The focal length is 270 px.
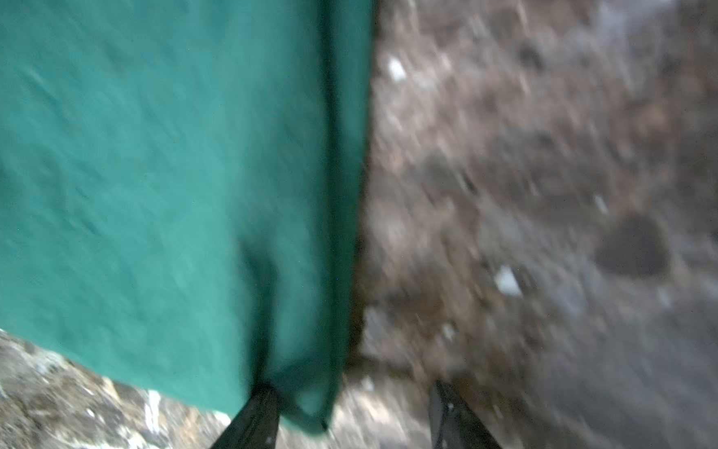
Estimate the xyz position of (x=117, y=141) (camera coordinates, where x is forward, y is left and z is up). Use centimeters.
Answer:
(9.7, 8.7, 2.8)

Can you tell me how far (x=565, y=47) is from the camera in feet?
0.239

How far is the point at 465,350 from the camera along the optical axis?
9.0 centimetres

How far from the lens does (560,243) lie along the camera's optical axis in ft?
0.257

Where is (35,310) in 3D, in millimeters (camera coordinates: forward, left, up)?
(148, 184, -45)

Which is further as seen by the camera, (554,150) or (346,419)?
(346,419)

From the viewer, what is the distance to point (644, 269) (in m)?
0.073

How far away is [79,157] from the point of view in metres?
0.104

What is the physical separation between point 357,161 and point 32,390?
11.56 inches

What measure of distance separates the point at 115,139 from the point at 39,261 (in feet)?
0.289

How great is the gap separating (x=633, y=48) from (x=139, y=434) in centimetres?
26.5

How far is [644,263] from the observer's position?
7.3cm

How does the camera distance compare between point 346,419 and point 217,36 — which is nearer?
point 217,36

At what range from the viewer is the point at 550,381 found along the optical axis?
83mm

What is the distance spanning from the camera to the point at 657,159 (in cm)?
7.0

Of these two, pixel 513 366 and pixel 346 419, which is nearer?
pixel 513 366

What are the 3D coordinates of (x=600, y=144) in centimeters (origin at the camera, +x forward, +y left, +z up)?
(7.3, -6.2, 1.9)

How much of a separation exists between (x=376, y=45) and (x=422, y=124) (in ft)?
0.087

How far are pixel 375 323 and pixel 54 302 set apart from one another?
0.170 metres

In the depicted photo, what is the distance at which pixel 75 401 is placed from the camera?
0.173 meters

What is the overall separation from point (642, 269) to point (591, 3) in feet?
0.209
